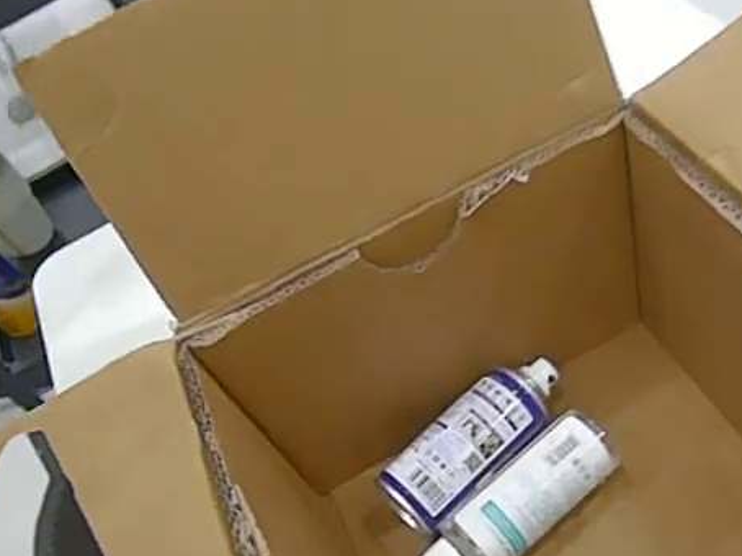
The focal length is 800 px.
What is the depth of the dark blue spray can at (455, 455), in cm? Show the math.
Real size ≈ 11.5 cm
Edges: (399, 512), (548, 363)
Size in pixels = √((548 - 399)² + (512 - 363)²) = 211 px
Distance from the camera = focal length × real size / size in pixels = 800 × 11.5 / 211 = 43.6 cm
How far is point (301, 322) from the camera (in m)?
0.36
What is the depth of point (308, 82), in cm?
32.5
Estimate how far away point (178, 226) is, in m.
0.33
